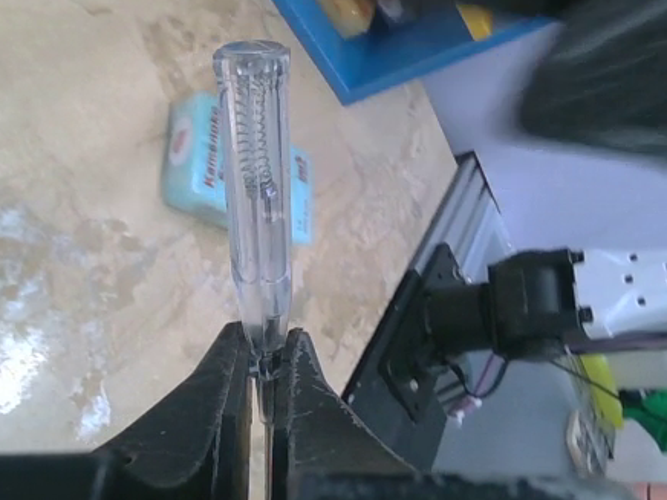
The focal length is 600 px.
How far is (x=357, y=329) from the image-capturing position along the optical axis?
0.497 meters

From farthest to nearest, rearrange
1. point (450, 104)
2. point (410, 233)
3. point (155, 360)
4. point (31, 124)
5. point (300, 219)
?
point (450, 104)
point (410, 233)
point (300, 219)
point (155, 360)
point (31, 124)

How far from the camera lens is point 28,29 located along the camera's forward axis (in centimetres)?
29.5

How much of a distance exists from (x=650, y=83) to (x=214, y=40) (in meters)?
0.379

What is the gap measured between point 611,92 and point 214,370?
0.259ft

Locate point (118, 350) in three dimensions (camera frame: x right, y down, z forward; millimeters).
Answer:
(-112, 52, 304)

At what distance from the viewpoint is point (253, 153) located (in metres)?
0.104

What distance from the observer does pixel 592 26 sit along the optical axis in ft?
0.252

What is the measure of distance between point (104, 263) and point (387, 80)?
1.035ft

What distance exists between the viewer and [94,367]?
0.291 m

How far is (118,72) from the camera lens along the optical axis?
1.112 feet

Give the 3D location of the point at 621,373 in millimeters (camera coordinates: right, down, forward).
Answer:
(492, 211, 1044)

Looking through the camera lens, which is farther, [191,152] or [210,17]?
[210,17]

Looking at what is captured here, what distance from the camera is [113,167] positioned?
1.063 feet

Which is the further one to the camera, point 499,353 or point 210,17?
point 499,353

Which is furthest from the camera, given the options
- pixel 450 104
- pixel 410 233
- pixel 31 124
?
pixel 450 104

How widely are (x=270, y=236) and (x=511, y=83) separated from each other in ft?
2.189

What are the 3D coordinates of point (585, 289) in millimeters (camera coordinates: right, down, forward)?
(195, 31, 474)

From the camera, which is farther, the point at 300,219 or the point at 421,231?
the point at 421,231

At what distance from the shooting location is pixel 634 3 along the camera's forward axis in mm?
76

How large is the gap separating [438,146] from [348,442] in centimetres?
67.5

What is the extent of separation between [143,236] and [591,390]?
882mm

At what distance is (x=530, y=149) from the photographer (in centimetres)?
76.3
